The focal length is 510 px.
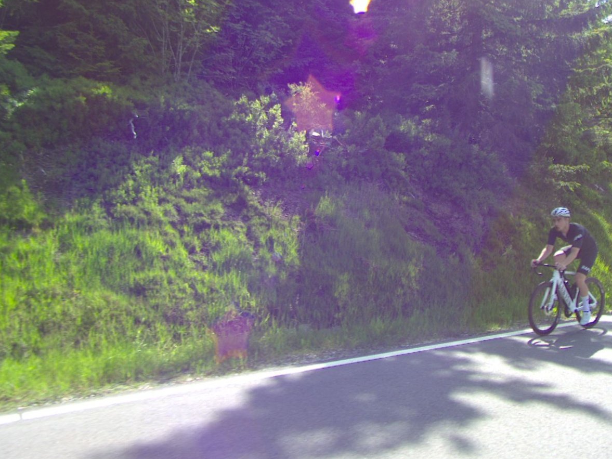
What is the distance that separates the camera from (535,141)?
16.5 m

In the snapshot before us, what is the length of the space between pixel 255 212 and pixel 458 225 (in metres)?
5.30

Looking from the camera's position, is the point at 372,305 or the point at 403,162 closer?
the point at 372,305

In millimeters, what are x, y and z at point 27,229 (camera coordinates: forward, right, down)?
(6949, -3825, 2)

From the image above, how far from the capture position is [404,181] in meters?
12.1

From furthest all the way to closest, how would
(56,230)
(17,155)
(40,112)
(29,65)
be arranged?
(29,65) → (40,112) → (17,155) → (56,230)

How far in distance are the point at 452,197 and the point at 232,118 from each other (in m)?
5.65

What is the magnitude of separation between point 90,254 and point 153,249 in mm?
857

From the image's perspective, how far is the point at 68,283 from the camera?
6.56 metres

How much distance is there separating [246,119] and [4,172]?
4.46 metres

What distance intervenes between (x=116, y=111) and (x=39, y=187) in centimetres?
200

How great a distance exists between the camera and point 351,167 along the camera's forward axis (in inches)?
446

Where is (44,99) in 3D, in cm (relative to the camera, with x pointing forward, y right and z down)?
(814, -426, -203)

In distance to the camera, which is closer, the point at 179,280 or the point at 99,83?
the point at 179,280

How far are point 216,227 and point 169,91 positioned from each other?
3711 mm

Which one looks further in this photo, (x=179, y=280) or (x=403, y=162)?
(x=403, y=162)

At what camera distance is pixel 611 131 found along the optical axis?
66.2 feet

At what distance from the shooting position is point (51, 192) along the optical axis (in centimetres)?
755

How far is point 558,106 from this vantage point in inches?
502

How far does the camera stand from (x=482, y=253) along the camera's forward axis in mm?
11108

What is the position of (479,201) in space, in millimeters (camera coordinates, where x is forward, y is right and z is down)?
(12515, 4202, -649)

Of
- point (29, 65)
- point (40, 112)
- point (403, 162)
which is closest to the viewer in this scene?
point (40, 112)

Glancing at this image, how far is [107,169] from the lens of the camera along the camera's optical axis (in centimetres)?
823
